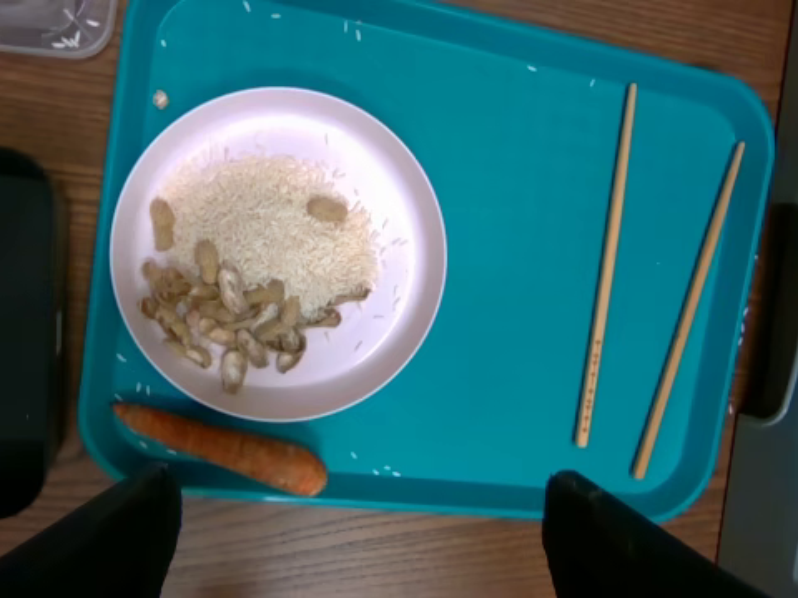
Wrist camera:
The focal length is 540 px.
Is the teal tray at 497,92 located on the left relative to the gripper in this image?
no
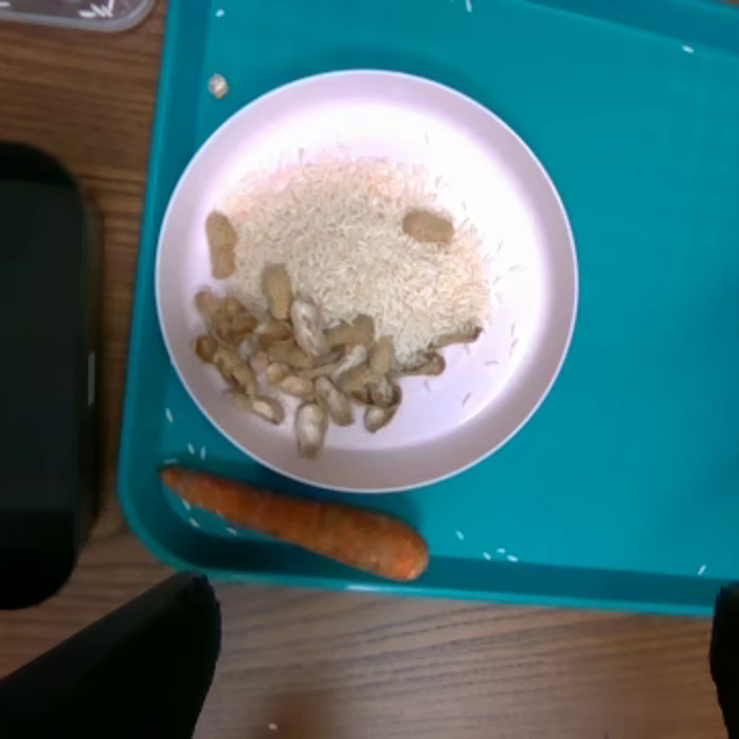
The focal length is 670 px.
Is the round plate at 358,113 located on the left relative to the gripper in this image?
yes
